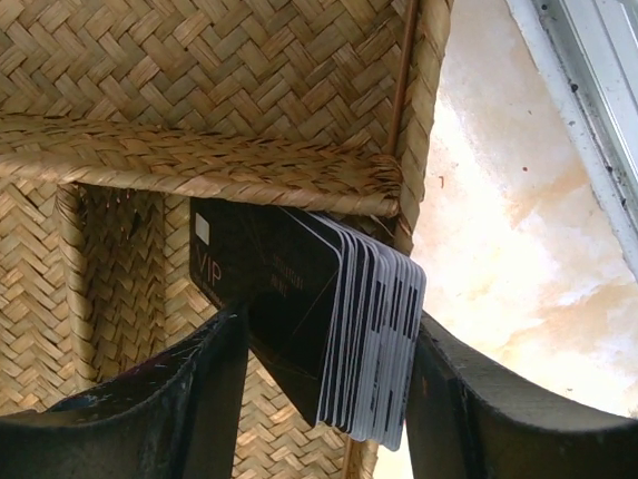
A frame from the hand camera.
the surface at (x=247, y=236) depth value: 5.3 in
the surface at (x=350, y=66) camera depth: 6.0 in
estimated 3D distance, the surface at (x=547, y=274) to the surface at (x=335, y=130): 3.8 in
the surface at (x=335, y=130) depth from viewpoint: 6.2 in
